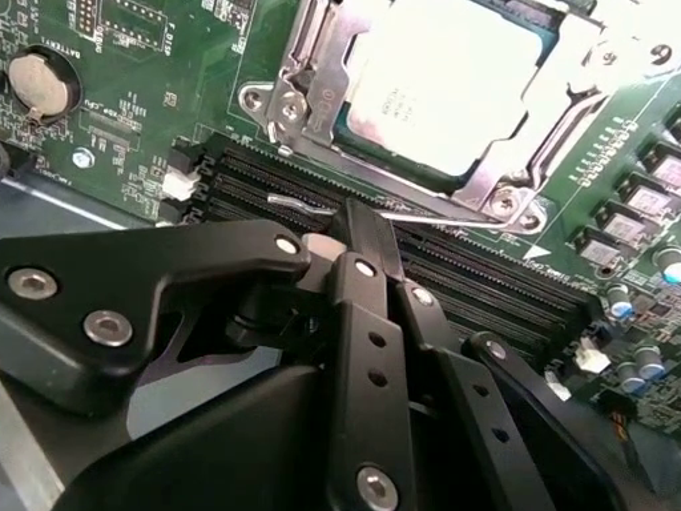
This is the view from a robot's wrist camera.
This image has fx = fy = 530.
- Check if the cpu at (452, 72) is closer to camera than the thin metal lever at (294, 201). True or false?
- true
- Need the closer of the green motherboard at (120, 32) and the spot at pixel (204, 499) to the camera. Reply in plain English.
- Looking at the green motherboard at (120, 32) and the spot at pixel (204, 499), what sits nearer the lens is the spot at pixel (204, 499).
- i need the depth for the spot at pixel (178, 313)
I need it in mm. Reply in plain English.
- Seen from the camera, the spot at pixel (178, 313) lies at a depth of 96 millimeters.
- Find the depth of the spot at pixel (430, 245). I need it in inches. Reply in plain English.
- The range from the camera to the spot at pixel (430, 245) is 7.1 inches.
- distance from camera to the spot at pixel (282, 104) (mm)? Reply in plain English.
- The spot at pixel (282, 104) is at a depth of 155 millimeters.
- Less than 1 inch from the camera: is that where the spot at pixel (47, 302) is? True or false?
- false
